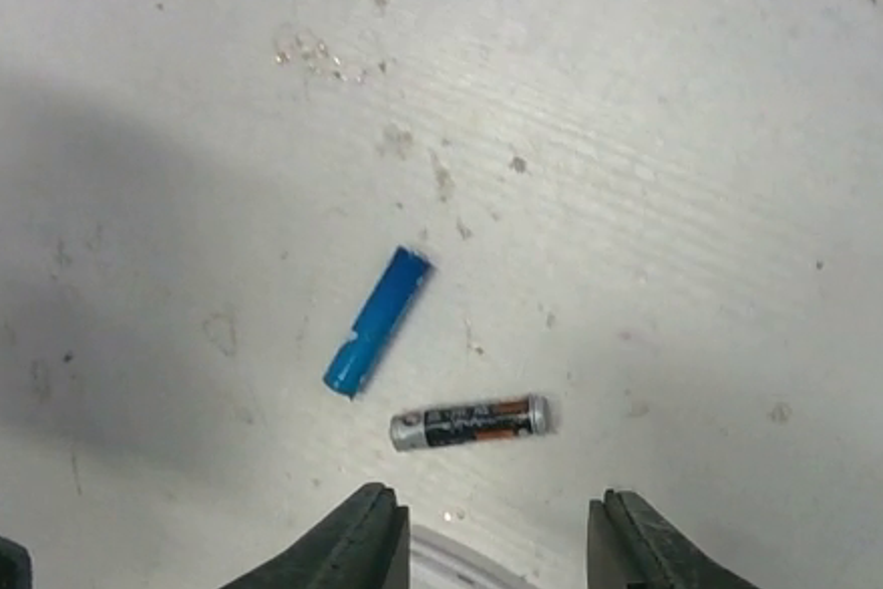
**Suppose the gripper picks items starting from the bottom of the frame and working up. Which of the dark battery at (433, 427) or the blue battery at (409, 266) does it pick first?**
the dark battery

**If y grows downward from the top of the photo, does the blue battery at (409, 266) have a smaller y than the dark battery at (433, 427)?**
yes

